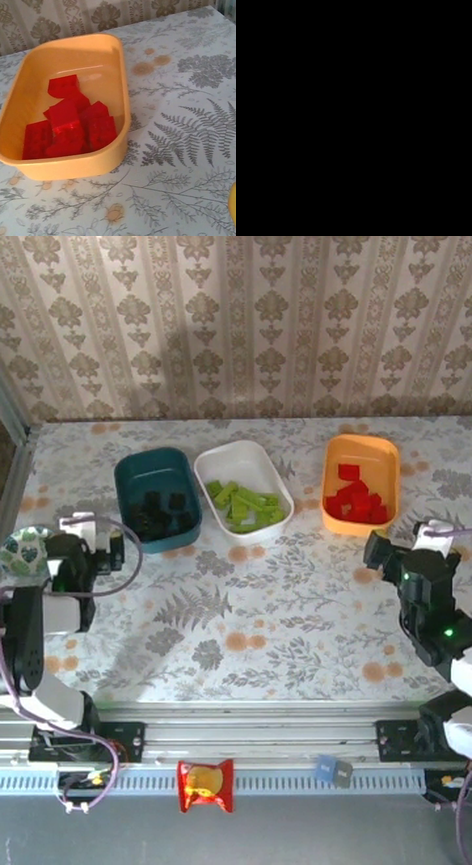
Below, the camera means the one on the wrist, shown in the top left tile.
[INFO] fingertip-to-orange tub at 37,164 distance: 163 mm.
